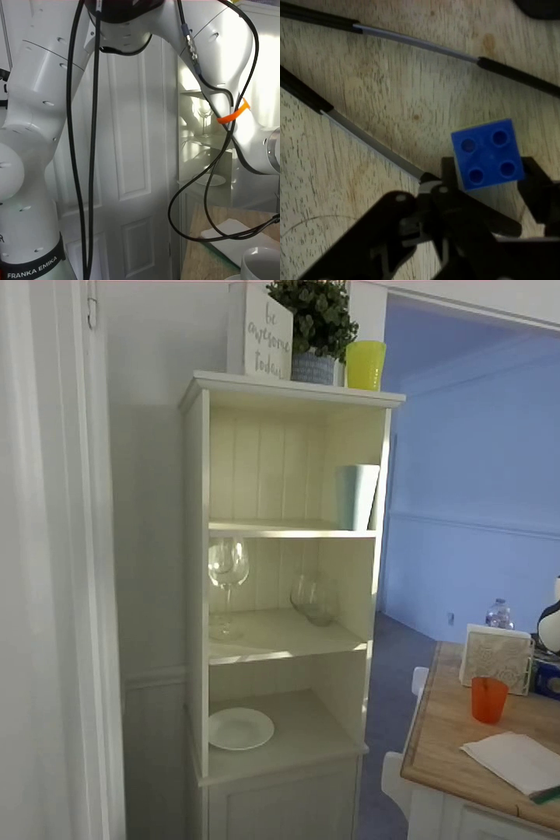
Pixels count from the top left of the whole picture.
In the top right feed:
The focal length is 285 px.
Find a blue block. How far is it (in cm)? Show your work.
Location: (490, 154)
Endpoints: (480, 125), (494, 185)
Apparent size = √((494 - 480)² + (185 - 125)²) = 62 px
Actual size ≈ 3.2 cm
Depth = focal length · actual size / apparent size = 285 · 3.2 / 62 = 14.7 cm
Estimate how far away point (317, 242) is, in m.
0.211
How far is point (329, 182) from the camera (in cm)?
20.4
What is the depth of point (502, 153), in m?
0.147
